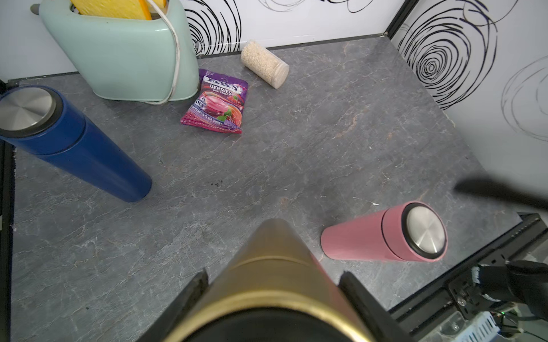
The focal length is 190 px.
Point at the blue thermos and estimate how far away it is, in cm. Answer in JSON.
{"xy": [74, 142], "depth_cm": 21.3}
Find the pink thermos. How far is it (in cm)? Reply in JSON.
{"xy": [382, 233], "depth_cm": 23.9}
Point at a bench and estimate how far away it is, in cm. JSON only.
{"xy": [326, 133], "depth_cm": 52.3}
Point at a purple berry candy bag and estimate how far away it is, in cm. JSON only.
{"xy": [218, 104], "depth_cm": 44.5}
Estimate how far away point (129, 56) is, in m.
0.35
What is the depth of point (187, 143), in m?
0.44
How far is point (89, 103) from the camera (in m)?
0.43
